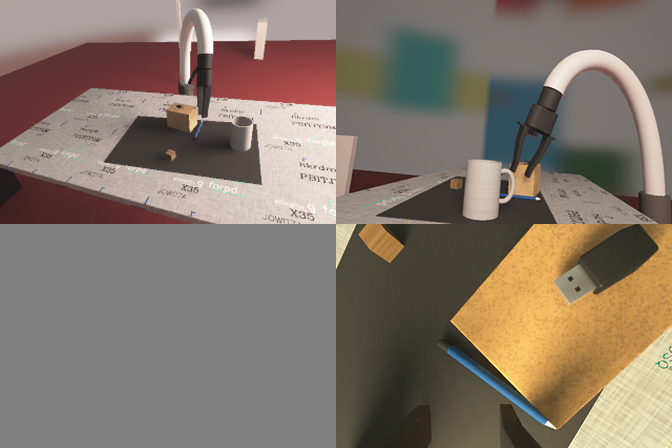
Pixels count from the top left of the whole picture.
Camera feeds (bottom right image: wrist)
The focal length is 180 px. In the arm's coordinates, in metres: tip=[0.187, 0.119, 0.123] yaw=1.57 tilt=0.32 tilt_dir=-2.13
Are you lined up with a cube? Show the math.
Cube: pixel (381, 240)
Going straight down, the gripper lands at: (493, 401)
Error right in the image ≈ -0.114 m
Error up in the image ≈ 0.166 m
Image right, in the arm's axes = (cos(yaw), sin(yaw)) = (cos(1.57), sin(1.57)) = (0.001, 1.000)
Image up, in the arm's axes = (-sin(yaw), cos(yaw)) = (-1.000, 0.001)
Move = error right × image right + error up × image up = -0.114 × (0.001, 1.000) + 0.166 × (-1.000, 0.001) = (-0.166, -0.114) m
New position = tip + move = (0.187, 0.119) + (-0.166, -0.114) = (0.021, 0.005) m
Length of the move = √((-0.166)² + (-0.114)²) = 0.201 m
Lined up (within 0.02 m)? 0.201 ≥ 0.02, so no
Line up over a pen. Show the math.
Pen: pixel (493, 381)
Going straight down, the gripper lands at: (493, 401)
Error right in the image ≈ 0.003 m
Error up in the image ≈ 0.020 m
Image right, in the arm's axes = (cos(yaw), sin(yaw)) = (cos(1.57), sin(1.57)) = (0.001, 1.000)
Image up, in the arm's axes = (-sin(yaw), cos(yaw)) = (-1.000, 0.001)
Move = error right × image right + error up × image up = 0.003 × (0.001, 1.000) + 0.020 × (-1.000, 0.001) = (-0.020, 0.003) m
New position = tip + move = (0.187, 0.119) + (-0.020, 0.003) = (0.167, 0.122) m
Length of the move = √((-0.020)² + 0.003²) = 0.02022 m
Lined up before the move (within 0.02 m)? 0.02022 ≥ 0.02, so no
